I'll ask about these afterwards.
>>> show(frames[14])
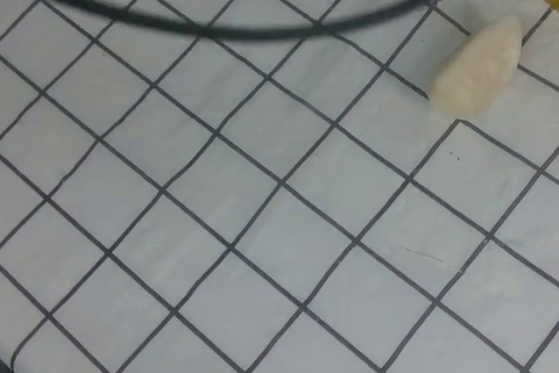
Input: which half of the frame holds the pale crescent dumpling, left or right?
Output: Right
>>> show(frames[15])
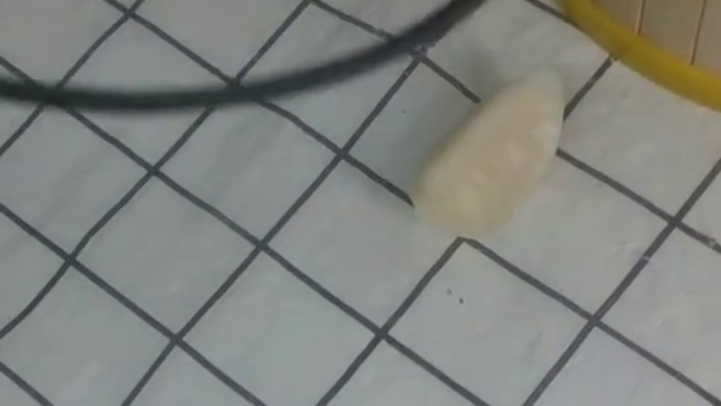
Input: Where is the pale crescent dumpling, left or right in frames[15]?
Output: Right
